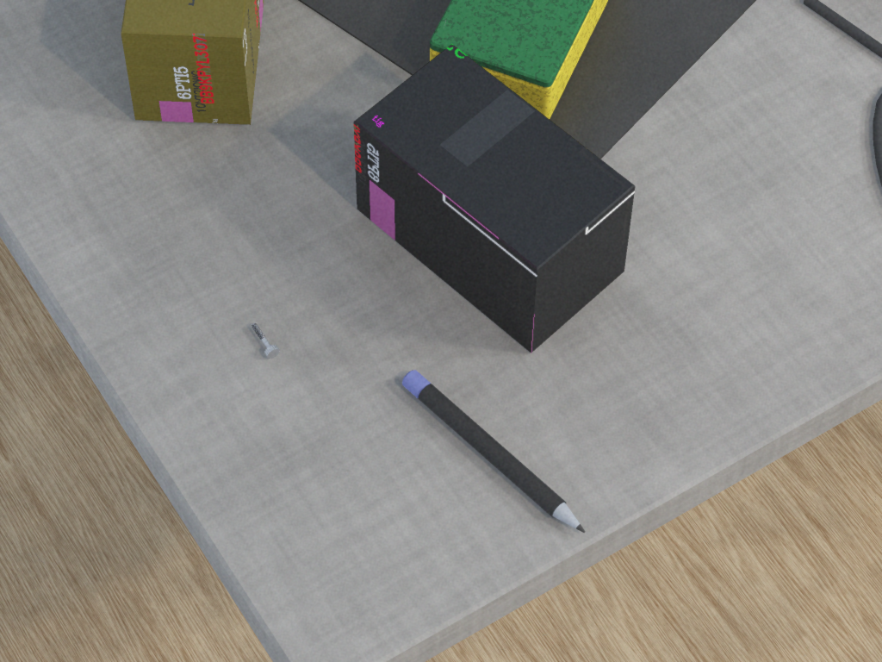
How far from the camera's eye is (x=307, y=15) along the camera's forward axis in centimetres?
130.6

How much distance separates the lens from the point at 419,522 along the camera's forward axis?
1.143 meters

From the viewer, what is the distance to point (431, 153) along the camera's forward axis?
1.164m

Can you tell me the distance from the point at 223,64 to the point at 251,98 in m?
0.042

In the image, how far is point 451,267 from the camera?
3.928 feet

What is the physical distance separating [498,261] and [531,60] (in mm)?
140

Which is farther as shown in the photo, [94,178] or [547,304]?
[94,178]

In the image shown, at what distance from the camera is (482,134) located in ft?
3.839

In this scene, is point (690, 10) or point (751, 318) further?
point (690, 10)

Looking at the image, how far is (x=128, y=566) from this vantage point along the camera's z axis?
194.5 centimetres

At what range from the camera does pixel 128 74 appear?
4.042 ft

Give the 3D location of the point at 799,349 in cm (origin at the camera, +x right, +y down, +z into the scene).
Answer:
(17.7, 0.9, 119.5)

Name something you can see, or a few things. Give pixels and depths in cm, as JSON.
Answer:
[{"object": "box", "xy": [492, 196], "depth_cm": 115.1}]

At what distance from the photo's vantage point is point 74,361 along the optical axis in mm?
2047

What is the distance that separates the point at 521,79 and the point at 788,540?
81.5cm

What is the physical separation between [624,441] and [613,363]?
4.4 cm

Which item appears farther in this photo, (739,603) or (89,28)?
(739,603)

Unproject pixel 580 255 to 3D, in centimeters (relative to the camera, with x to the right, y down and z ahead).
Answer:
(6.7, -3.6, 115.9)
